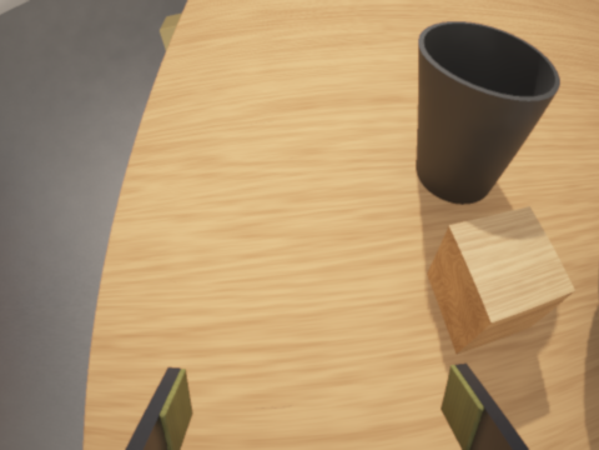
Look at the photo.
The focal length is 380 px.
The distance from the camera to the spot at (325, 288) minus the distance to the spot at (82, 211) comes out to -991 millimeters.
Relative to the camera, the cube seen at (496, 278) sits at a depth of 146 millimeters.
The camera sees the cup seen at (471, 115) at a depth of 163 millimeters.
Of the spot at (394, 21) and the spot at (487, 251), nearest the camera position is the spot at (487, 251).
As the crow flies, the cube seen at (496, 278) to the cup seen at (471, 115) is 77 millimeters.
